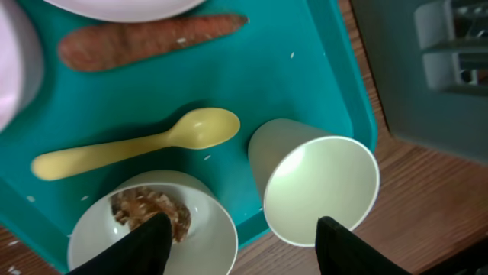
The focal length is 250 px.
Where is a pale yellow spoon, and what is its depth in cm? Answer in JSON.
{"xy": [209, 125], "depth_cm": 19.6}
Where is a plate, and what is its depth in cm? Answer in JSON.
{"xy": [116, 14], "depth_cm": 15.5}
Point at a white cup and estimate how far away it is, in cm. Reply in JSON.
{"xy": [316, 171], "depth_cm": 19.6}
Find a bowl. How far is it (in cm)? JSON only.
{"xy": [203, 255], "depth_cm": 22.0}
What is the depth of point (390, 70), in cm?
20.6
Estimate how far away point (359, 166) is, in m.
0.160
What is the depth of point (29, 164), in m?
0.189
